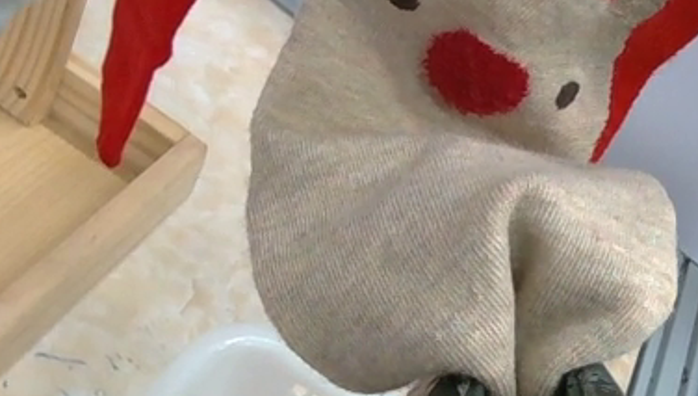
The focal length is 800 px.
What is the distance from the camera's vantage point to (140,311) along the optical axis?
511 millimetres

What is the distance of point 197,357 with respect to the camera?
38.4 centimetres

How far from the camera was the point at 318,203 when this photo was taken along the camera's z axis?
14.1 cm

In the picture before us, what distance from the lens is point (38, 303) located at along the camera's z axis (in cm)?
44.1

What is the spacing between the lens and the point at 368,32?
0.152 meters

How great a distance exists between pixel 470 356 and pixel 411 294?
1.4cm

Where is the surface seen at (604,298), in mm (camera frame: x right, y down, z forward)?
(39, 15, 117)

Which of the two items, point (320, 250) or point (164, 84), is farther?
point (164, 84)

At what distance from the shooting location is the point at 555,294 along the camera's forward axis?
0.120 metres

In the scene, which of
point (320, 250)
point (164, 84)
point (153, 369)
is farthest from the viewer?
point (164, 84)

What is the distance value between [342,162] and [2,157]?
44.5 centimetres

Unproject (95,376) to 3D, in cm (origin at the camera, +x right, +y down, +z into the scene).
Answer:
(-13.6, 9.9, 47.5)

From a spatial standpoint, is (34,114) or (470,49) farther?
(34,114)

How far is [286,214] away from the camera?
144mm

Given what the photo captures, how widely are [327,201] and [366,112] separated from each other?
0.020 meters

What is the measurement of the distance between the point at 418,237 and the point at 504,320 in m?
0.019

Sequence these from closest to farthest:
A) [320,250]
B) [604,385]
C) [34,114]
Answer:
[604,385] < [320,250] < [34,114]

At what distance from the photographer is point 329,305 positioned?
134mm

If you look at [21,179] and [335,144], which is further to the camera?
[21,179]

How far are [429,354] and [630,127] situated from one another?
2.136 ft

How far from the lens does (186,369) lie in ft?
1.242

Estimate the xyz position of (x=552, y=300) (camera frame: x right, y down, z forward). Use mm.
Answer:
(31, 16, 121)
